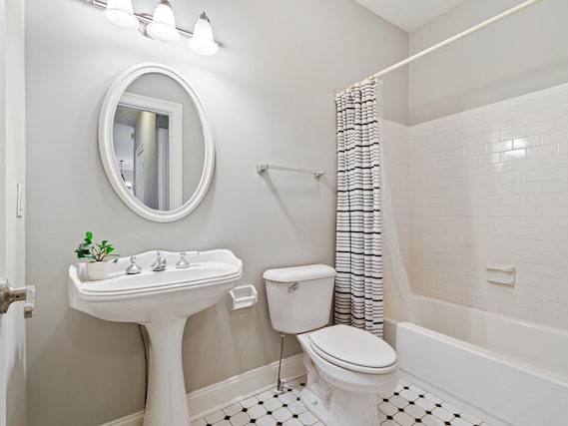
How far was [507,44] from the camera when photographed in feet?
6.84

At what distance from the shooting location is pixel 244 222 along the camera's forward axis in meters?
1.82

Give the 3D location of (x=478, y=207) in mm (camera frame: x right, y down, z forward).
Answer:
(1426, -43, 2183)

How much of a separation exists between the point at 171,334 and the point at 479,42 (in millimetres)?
2810

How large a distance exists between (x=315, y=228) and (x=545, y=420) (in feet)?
4.92

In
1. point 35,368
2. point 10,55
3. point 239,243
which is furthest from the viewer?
point 239,243

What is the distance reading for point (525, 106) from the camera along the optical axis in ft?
6.44

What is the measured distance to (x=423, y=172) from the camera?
2.56m

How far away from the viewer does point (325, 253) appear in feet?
7.11

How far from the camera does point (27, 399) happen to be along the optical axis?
1278mm

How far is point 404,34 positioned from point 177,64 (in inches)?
84.2

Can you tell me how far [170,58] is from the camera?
1.61m

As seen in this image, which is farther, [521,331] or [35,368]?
[521,331]

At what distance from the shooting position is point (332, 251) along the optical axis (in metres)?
2.20

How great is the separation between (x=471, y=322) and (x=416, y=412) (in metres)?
0.87

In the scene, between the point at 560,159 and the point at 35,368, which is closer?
the point at 35,368

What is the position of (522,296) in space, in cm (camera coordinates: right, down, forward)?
(157, 55, 195)

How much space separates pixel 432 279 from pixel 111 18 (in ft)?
8.73

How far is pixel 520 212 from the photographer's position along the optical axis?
1967mm

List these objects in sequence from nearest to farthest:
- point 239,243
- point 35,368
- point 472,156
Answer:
point 35,368 < point 239,243 < point 472,156

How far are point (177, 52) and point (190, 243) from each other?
101 cm

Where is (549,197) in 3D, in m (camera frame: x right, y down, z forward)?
(1.66, -0.10, 1.84)

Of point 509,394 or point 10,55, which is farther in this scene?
point 509,394
